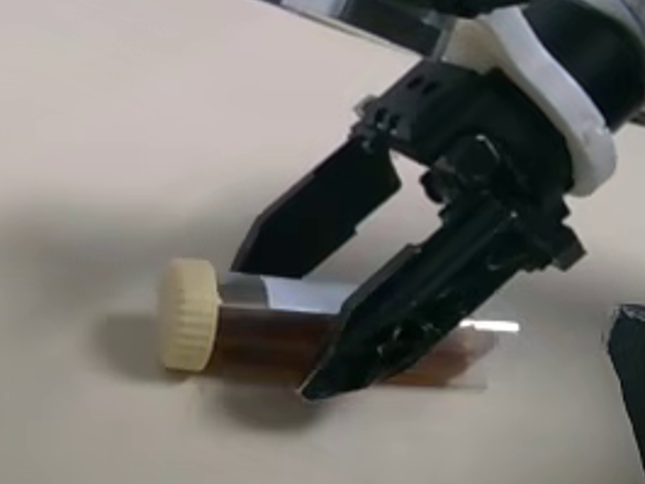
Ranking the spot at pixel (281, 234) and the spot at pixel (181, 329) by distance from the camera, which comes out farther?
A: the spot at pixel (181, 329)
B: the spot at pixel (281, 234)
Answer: B: the spot at pixel (281, 234)
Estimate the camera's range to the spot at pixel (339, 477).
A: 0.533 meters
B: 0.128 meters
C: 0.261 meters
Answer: C: 0.261 meters
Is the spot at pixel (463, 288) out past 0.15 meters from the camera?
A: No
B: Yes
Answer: B: Yes
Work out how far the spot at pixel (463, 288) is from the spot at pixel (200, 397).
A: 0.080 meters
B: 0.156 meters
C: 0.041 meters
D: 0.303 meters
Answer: A: 0.080 meters
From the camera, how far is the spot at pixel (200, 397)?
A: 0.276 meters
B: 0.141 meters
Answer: A: 0.276 meters
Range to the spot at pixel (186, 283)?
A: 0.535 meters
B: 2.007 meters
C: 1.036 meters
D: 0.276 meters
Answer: D: 0.276 meters
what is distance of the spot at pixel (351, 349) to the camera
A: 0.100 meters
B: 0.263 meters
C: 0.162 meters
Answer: B: 0.263 meters
